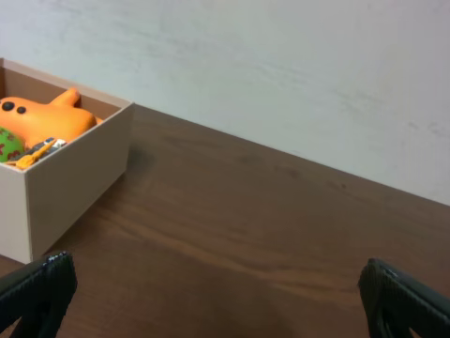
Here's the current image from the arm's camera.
Prompt: Which way is the yellow toy @ (37, 121) from the gripper, left or right?
Response: Left.

Prompt: The yellow toy @ (37, 121): still ahead of the fingertips after they advance 500 mm in the direction they face?
Response: No.

